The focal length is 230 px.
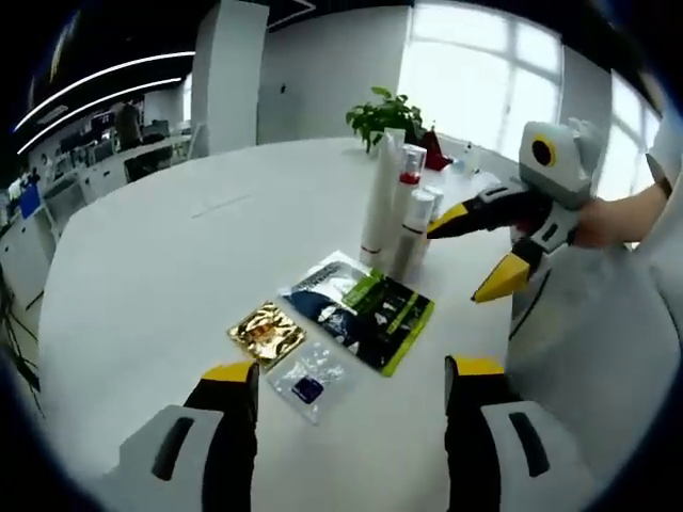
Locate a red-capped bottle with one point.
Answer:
(406, 192)

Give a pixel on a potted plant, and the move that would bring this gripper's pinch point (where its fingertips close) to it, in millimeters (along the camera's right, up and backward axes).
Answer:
(390, 112), offset (192, 674, -705)

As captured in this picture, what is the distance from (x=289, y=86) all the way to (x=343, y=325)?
353.1 centimetres

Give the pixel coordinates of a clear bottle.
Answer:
(418,224)

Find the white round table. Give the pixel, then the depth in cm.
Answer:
(160, 244), 30.0 cm

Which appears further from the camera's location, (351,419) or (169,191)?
(169,191)

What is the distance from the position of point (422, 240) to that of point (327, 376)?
0.19 m

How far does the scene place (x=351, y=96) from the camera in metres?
2.27

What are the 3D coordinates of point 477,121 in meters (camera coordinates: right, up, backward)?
(1.339, 1.378, -1.722)

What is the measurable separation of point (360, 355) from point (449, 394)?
137 mm

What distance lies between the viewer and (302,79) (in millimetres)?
2409

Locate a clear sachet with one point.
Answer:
[307,382]

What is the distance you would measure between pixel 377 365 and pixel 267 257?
21.1 cm

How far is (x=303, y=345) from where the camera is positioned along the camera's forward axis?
8.38 inches

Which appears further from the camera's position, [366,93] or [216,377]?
[366,93]

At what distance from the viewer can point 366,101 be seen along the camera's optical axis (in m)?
2.23

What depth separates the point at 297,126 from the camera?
2833 mm

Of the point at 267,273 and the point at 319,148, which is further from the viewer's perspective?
the point at 319,148

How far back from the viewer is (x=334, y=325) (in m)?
0.23

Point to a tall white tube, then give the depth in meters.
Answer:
(379, 197), 0.254 meters

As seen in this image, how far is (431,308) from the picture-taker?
26.6 cm

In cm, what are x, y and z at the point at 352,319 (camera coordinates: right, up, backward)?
(0.7, -7.0, -24.2)

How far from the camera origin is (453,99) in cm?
174.7
